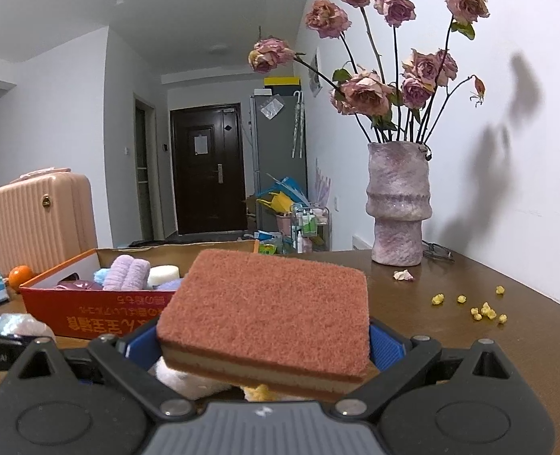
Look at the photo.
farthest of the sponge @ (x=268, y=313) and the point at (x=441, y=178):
the point at (x=441, y=178)
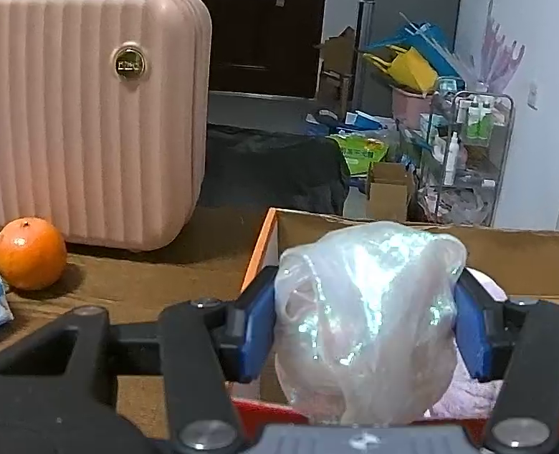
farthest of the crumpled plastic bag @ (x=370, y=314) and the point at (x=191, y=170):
the point at (x=191, y=170)
